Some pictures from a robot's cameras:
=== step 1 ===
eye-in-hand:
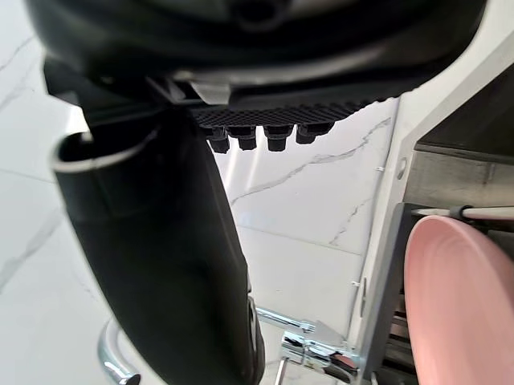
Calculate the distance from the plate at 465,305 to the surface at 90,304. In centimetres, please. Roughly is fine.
around 74 cm

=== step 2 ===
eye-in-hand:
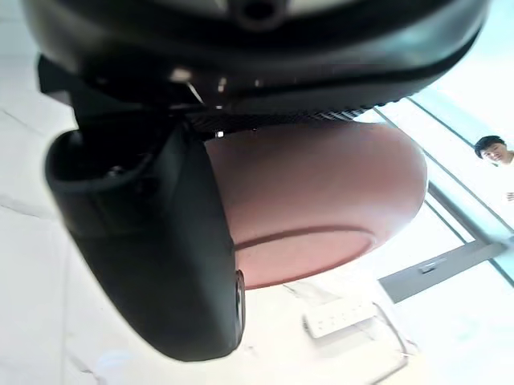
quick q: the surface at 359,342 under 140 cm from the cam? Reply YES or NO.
YES

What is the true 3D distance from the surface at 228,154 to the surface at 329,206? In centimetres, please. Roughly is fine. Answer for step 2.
around 4 cm

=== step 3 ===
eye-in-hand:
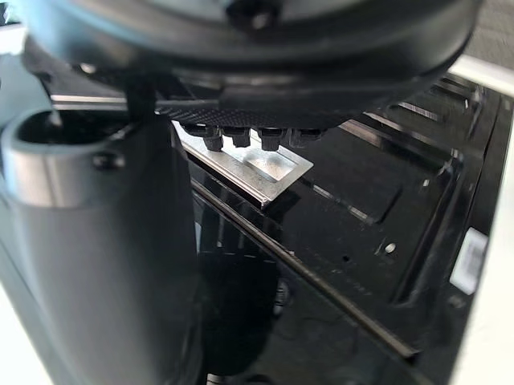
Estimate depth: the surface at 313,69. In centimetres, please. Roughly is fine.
around 5 cm

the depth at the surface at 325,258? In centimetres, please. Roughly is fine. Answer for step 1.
around 44 cm

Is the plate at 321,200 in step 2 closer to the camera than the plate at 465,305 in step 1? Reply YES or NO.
YES

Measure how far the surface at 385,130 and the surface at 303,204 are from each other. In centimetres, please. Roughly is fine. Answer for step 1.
around 19 cm

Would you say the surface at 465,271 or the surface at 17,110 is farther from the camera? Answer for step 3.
the surface at 465,271

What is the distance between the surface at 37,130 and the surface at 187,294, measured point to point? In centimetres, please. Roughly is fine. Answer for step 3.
around 5 cm

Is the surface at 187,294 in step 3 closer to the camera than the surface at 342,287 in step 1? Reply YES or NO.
YES

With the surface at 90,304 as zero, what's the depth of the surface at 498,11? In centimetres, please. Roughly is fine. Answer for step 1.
around -44 cm

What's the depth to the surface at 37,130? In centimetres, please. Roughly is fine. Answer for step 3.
around 4 cm

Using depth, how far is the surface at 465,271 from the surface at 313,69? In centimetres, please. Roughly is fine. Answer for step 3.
around 18 cm

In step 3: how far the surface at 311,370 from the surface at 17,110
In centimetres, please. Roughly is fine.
around 13 cm

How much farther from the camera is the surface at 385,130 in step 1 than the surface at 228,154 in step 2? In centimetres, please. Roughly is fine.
34 cm

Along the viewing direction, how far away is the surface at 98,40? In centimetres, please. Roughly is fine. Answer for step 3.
around 4 cm

